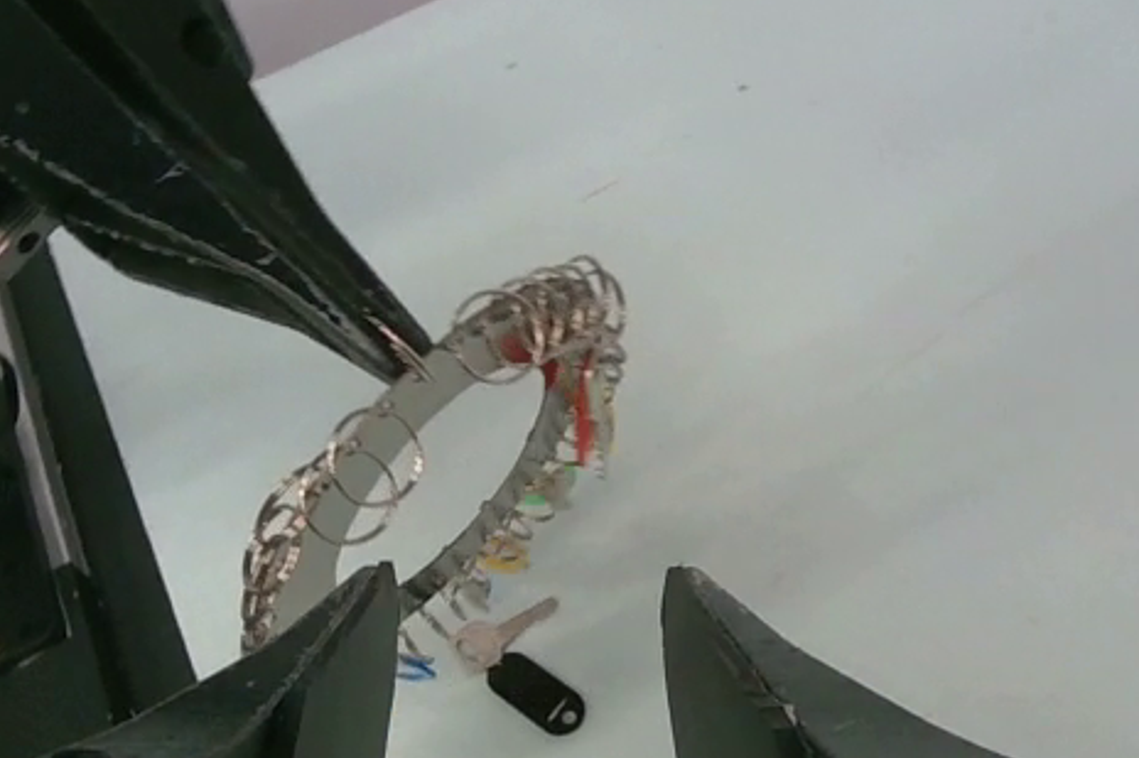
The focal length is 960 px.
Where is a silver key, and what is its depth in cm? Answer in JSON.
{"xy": [479, 641], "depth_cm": 43.7}
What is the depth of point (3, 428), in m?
0.52
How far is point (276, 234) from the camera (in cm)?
19.5
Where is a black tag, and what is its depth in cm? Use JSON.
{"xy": [516, 680], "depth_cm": 42.3}
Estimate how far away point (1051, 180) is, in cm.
53.0
